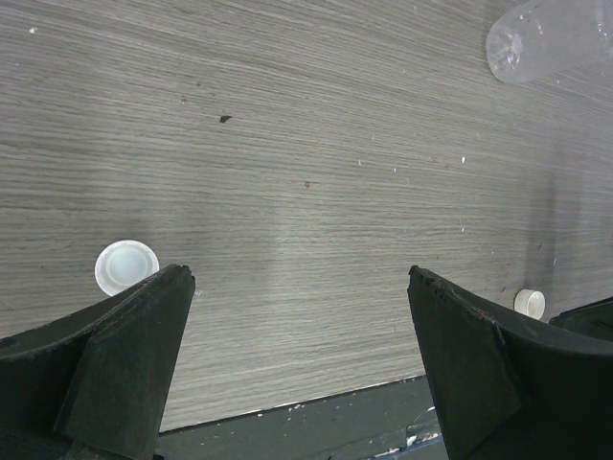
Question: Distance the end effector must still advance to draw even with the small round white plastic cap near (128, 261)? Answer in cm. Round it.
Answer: 3 cm

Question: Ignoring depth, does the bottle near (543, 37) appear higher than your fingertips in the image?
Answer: yes

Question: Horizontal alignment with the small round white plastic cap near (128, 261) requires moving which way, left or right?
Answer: left

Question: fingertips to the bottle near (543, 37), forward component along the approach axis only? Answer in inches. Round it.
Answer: 9 in

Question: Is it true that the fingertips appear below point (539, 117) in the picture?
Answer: yes

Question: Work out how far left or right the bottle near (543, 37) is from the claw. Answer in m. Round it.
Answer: right: 0.20 m

